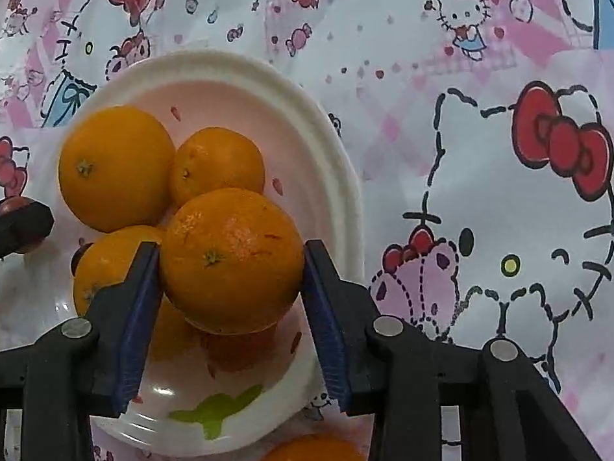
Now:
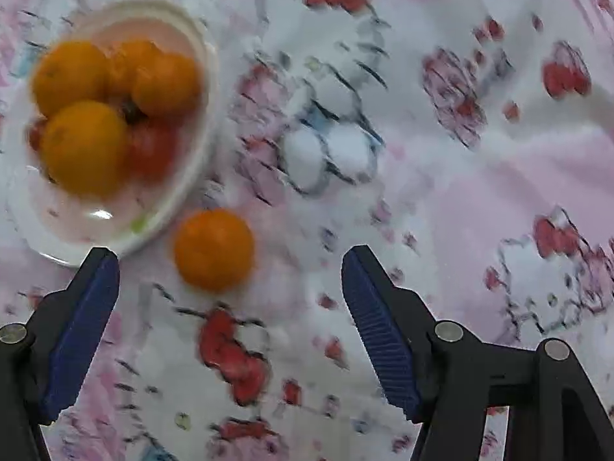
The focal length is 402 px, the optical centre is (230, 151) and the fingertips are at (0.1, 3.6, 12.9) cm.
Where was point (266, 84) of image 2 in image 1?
[427, 265]
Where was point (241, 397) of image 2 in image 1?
out of view
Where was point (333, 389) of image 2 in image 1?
out of view
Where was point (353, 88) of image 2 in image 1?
[554, 320]
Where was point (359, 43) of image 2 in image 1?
[586, 259]
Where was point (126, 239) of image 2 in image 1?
[190, 435]
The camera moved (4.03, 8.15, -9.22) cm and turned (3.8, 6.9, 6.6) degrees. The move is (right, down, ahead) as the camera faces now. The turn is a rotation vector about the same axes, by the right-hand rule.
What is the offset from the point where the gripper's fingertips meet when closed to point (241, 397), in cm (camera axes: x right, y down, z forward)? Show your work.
Same point in image 1: out of view, so can't triangulate
Depth by eye ≈ 17.9 cm
Right of the camera ≈ 0.6 cm
Down from the camera ≈ 12.7 cm
From the fingertips = (right, down, depth) - fingertips = (0.6, 12.7, 17.9) - (0.1, 3.6, 12.9) = (0.5, 9.1, 5.0) cm
Would the fingertips close on that exact spot? no
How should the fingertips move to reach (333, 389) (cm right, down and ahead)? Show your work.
Same point in image 1: out of view, so can't triangulate
Depth by eye ≈ 15.4 cm
Right of the camera ≈ 4.7 cm
Down from the camera ≈ 10.7 cm
From the fingertips = (right, down, depth) - fingertips = (4.7, 10.7, 15.4) - (0.1, 3.6, 12.9) = (4.6, 7.1, 2.5) cm
Would the fingertips close on that exact spot? no
